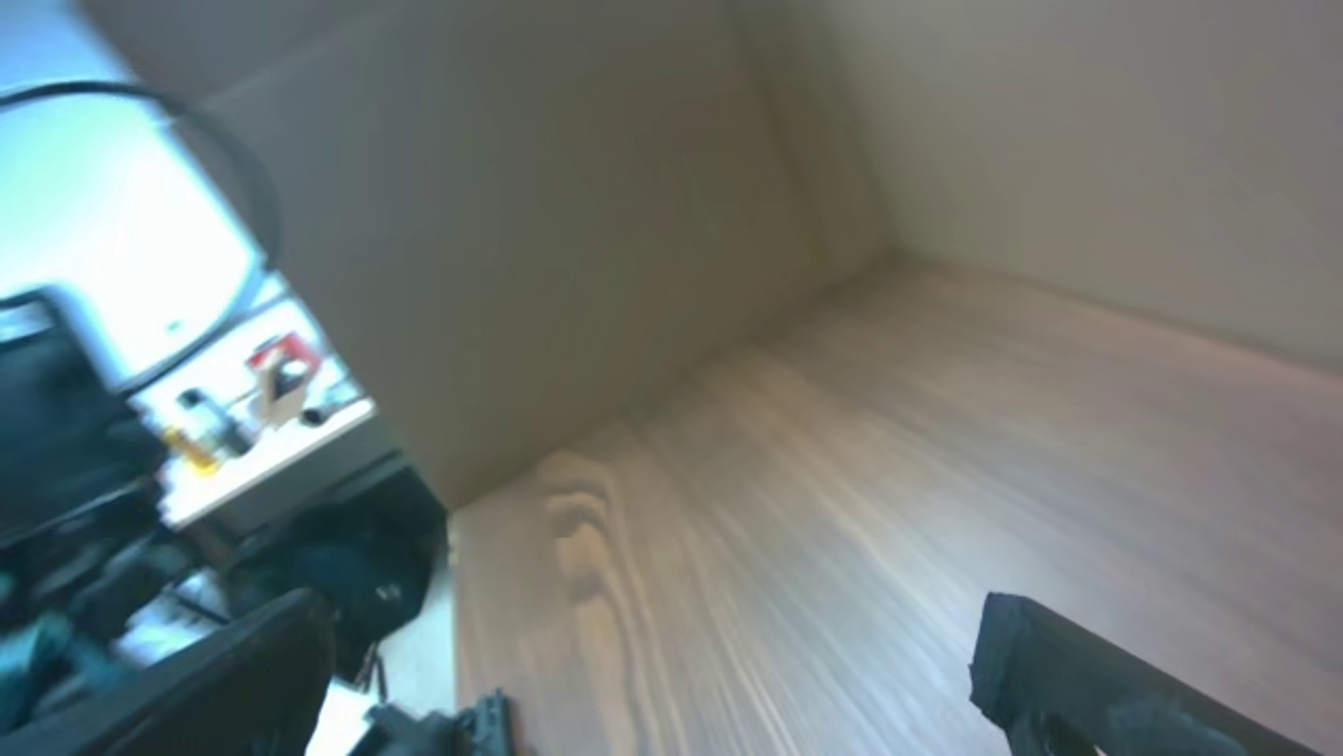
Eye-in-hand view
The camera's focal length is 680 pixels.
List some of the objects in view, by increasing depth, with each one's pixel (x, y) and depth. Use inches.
beige partition panel: [1178, 160], 22.5 in
beige partition panel: [515, 221], 35.8 in
dark bottle: [204, 410], 75.1 in

